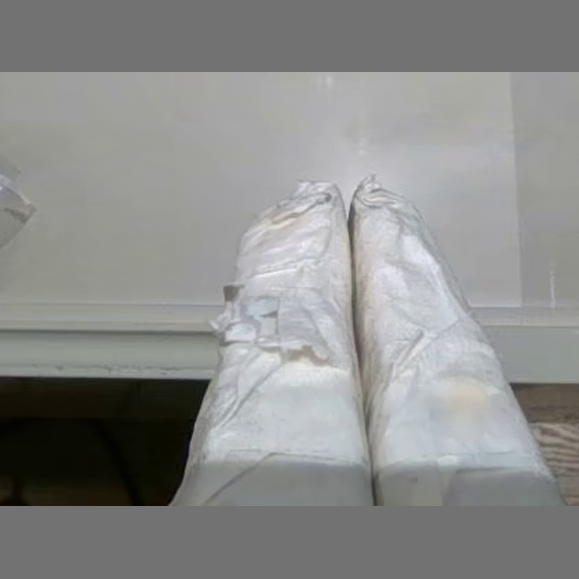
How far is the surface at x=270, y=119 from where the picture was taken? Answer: approx. 0.518 meters
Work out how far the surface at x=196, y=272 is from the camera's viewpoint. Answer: approx. 0.498 meters
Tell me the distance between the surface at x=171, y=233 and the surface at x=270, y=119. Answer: approx. 0.089 meters
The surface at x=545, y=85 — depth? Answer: approx. 0.519 meters
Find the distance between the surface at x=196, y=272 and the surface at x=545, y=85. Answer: approx. 0.231 meters
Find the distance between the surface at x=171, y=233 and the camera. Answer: approx. 0.504 meters
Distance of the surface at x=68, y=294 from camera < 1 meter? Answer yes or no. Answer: yes
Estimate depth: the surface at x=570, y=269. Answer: approx. 0.497 meters
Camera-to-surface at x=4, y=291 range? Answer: approx. 0.498 meters
